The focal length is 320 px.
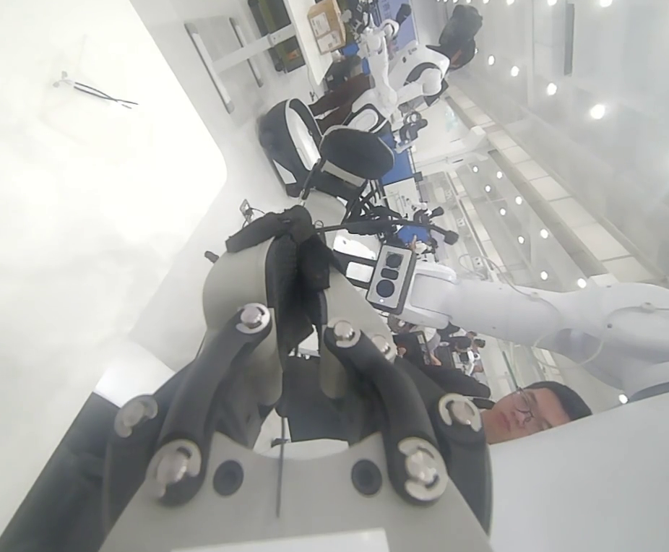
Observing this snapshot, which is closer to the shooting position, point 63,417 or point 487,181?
point 63,417

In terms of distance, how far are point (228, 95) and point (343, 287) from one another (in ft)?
7.433

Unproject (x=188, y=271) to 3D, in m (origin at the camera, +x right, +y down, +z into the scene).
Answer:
(-0.647, -0.028, 1.351)

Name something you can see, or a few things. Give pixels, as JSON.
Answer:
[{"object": "thin black zip tie", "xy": [279, 469]}]

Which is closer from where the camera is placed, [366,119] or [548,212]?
[366,119]

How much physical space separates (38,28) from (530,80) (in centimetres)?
662.9

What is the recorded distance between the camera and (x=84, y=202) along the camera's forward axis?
0.991 feet

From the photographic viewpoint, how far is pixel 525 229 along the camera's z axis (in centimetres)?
545.2

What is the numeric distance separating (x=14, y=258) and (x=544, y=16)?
6627mm

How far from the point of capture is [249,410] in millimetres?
90

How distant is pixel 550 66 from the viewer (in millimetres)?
4825

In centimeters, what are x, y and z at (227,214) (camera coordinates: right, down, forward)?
(-60.3, -35.1, 170.1)

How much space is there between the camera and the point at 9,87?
24.9 centimetres

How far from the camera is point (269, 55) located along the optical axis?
2.674m

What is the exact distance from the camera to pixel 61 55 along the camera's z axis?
297mm

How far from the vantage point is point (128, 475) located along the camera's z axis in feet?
0.209

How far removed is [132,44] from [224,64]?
170.0 centimetres
